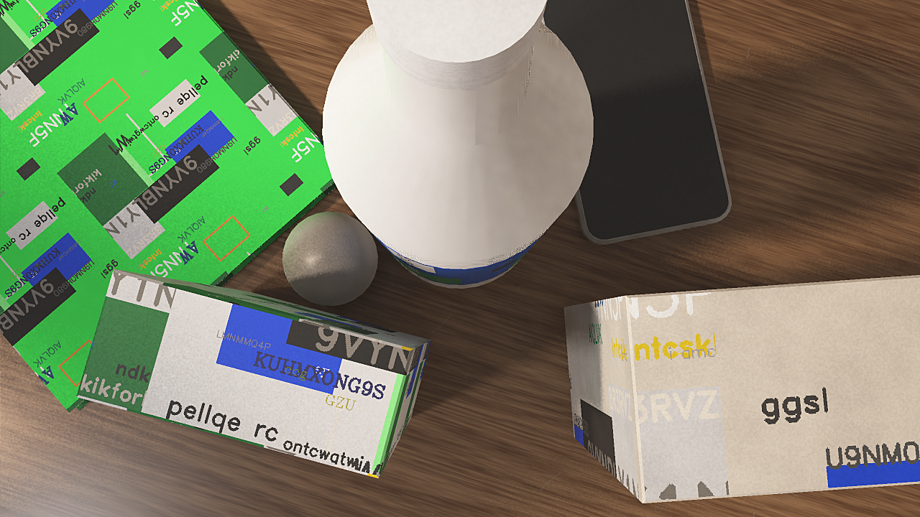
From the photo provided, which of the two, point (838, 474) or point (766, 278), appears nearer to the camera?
point (838, 474)

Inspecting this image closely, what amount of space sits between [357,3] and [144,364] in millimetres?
247

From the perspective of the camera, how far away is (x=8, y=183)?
0.435 m

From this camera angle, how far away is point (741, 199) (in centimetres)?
44.7

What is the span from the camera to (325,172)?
0.435m

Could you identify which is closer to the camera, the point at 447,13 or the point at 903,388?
the point at 447,13

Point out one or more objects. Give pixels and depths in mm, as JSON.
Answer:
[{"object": "bottle", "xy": [458, 133], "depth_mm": 197}, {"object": "ball", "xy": [330, 258], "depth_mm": 402}]

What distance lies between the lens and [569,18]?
445 millimetres

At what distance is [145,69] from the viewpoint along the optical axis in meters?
0.439

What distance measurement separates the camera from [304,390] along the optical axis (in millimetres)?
265

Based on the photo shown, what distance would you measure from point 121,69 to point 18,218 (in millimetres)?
84

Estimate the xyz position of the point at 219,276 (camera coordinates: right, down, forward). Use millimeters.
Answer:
(-111, 8, 432)

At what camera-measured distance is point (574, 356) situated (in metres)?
0.414

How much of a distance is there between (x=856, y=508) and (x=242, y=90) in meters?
0.348

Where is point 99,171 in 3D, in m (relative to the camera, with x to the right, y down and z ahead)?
(-0.168, -0.041, 0.435)

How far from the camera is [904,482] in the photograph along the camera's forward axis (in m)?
0.274

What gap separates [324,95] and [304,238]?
0.083 m

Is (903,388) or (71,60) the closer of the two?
(903,388)
